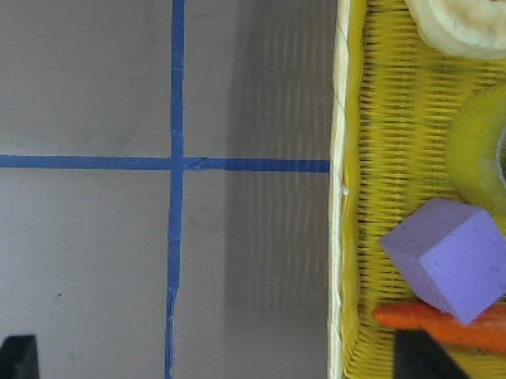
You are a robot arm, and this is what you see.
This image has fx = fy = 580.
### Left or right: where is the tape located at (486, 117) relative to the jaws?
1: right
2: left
1

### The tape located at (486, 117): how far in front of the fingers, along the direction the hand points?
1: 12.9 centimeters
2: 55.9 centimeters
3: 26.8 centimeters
3

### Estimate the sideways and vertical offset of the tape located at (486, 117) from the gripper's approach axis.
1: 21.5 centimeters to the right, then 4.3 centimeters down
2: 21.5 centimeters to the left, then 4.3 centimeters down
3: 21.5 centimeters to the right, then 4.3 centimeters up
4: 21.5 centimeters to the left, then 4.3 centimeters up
3

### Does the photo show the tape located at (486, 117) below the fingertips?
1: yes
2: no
2

